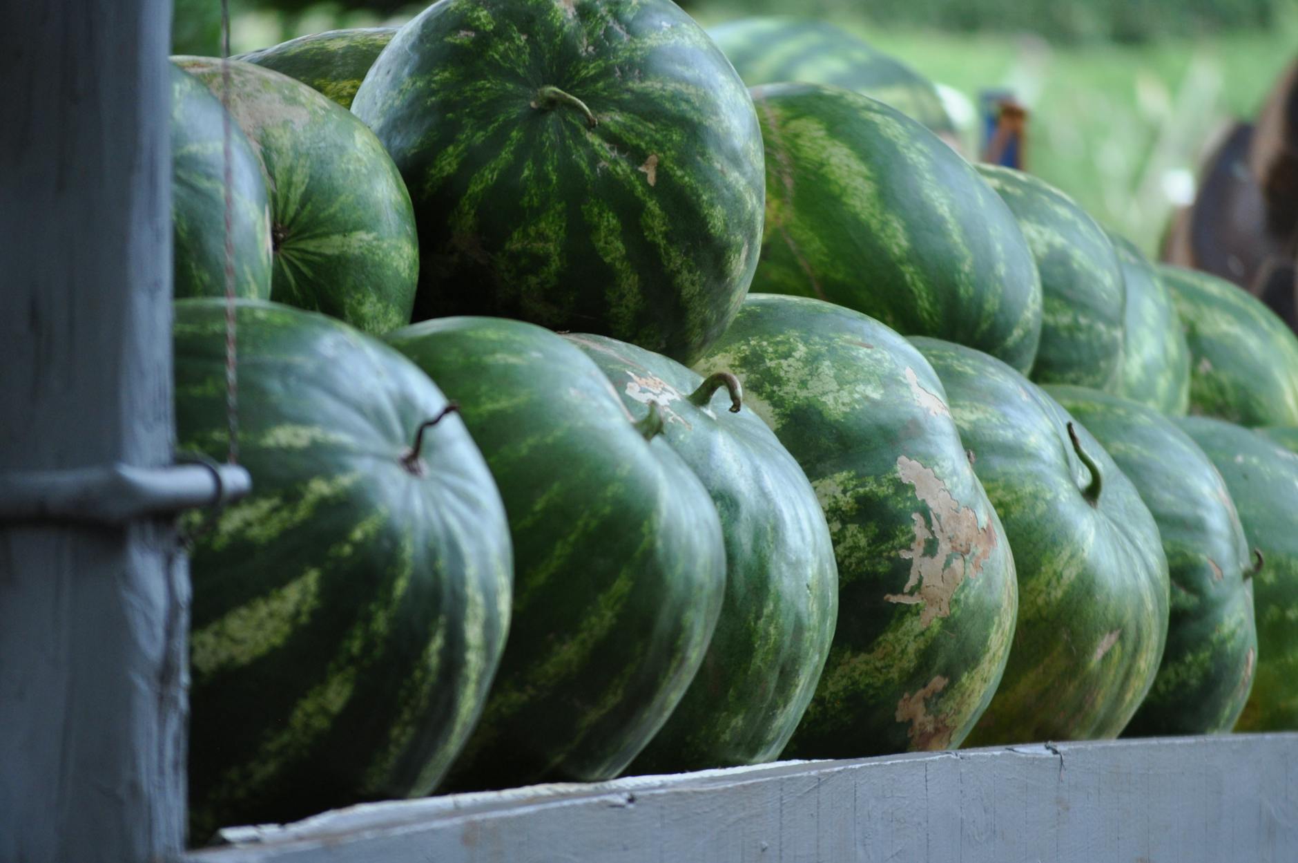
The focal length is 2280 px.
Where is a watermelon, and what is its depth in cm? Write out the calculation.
Position in the image: (331, 572)
Edges: (320, 315), (343, 802)
Apparent size = sqrt((343 - 320)**2 + (802 - 315)**2) = 488 px
Physical size ~ 27.0 cm
Distance = focal length * physical size / apparent size = 2280 * 27.0 / 488 = 126.1 cm
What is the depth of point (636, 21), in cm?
169.4
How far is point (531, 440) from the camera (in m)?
1.40
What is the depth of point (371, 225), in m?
1.56
